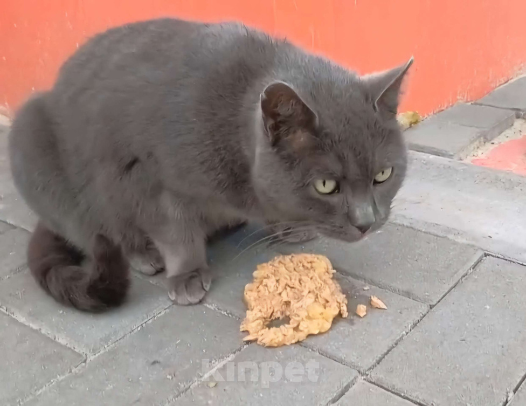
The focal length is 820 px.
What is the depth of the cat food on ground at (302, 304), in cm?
68.2
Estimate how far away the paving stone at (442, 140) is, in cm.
101.5
